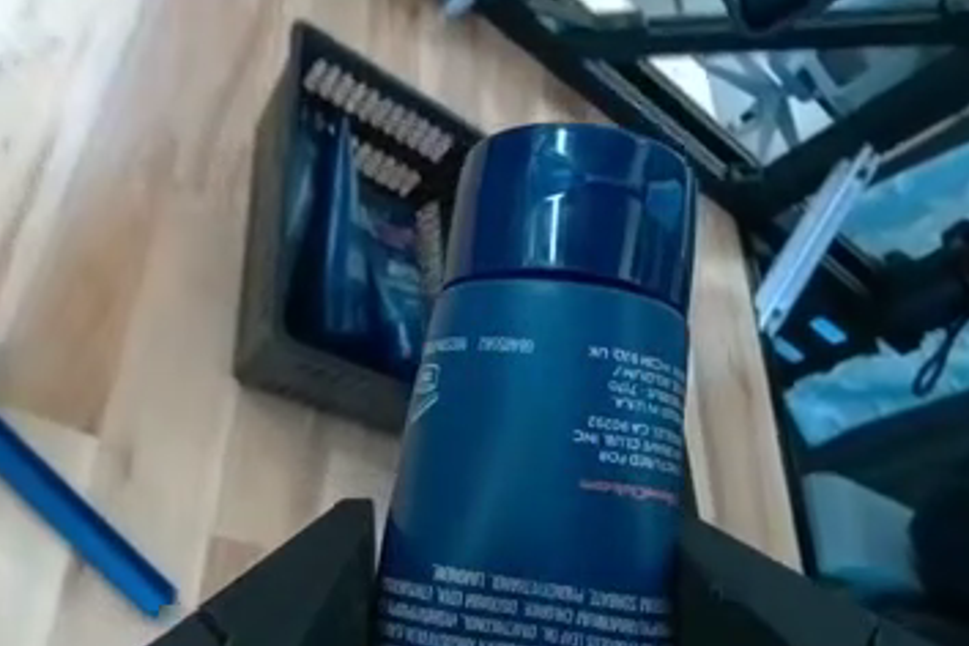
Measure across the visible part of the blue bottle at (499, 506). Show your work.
True size: about 3.1 cm
Edge pixels: (389, 505), (679, 509)
Apparent size = sqrt((679 - 389)^2 + (509 - 505)^2) = 290 px
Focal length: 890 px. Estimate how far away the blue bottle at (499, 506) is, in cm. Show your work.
Depth = focal length * true size / apparent size = 890 * 3.1 / 290 = 9.5 cm
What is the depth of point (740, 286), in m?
0.682
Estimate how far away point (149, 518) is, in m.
0.290
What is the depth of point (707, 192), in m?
0.706
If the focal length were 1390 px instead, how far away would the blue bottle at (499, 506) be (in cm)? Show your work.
Depth = focal length * true size / apparent size = 1390 * 3.1 / 290 = 14.9 cm
